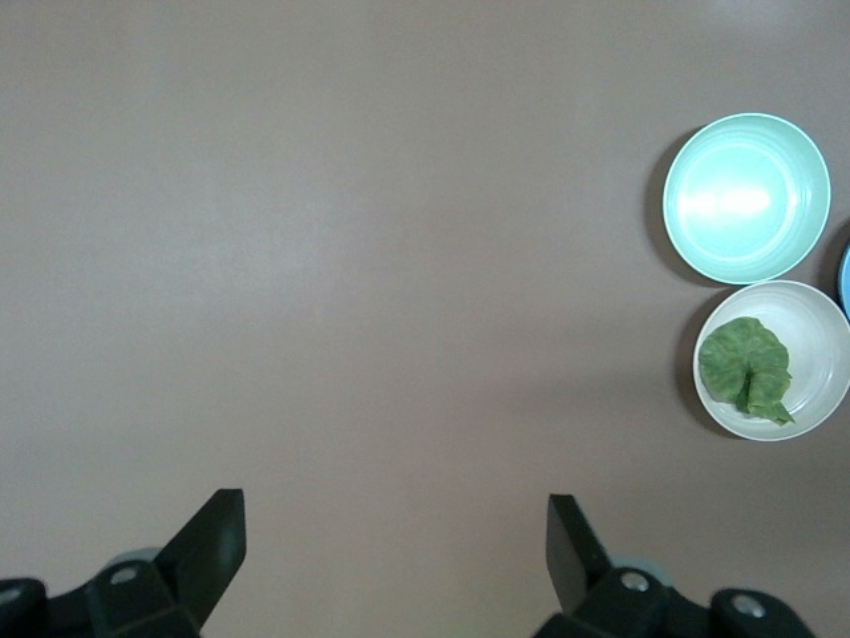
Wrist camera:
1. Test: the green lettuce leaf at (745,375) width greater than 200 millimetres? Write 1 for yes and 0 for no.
0
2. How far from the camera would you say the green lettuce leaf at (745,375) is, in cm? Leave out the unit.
63.4
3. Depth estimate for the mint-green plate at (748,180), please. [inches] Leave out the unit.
24.4
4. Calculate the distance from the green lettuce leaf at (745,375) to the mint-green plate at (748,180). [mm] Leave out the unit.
239
